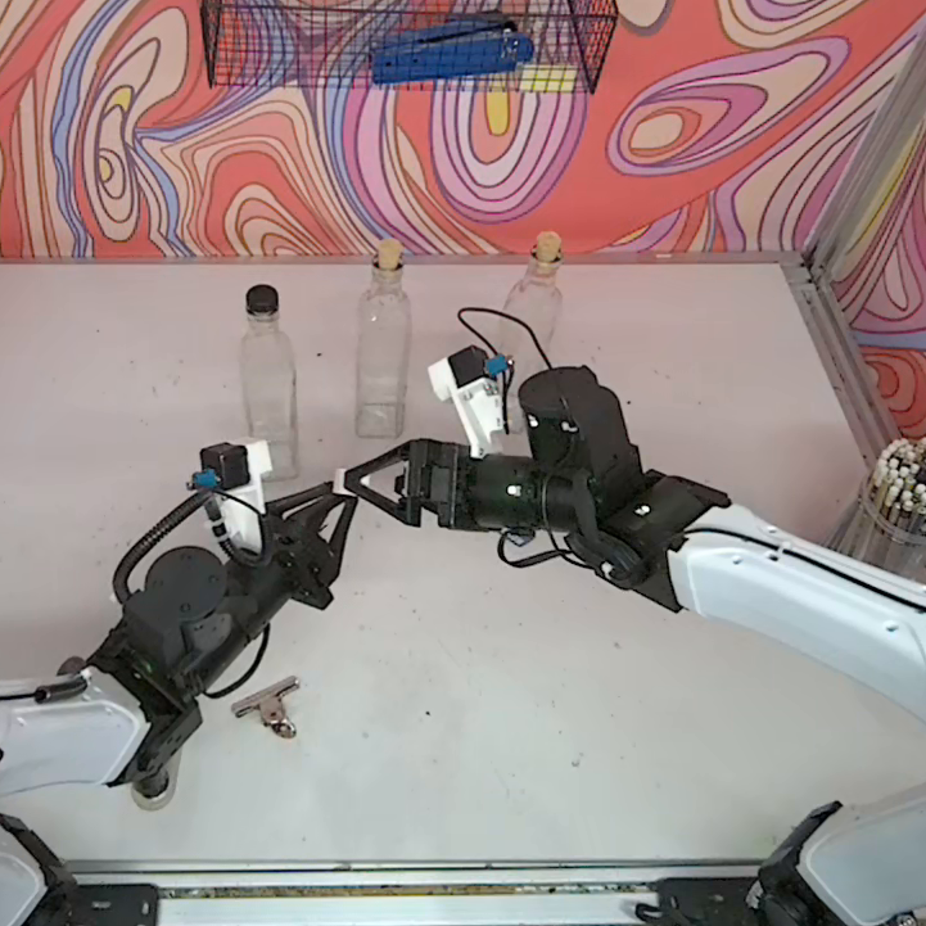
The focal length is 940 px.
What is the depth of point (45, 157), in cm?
114.2
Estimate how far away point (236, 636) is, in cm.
71.3
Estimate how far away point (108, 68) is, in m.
1.055
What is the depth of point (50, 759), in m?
0.556
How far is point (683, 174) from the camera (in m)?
1.157
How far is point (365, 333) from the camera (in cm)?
94.6
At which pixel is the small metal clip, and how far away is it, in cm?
(269, 701), 87.0 cm
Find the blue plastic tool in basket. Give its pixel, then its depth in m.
(483, 49), 0.916 m
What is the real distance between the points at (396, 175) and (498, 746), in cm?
66.4
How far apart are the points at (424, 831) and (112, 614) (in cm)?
36.7
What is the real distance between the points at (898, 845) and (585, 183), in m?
0.796
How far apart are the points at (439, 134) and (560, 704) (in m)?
0.651
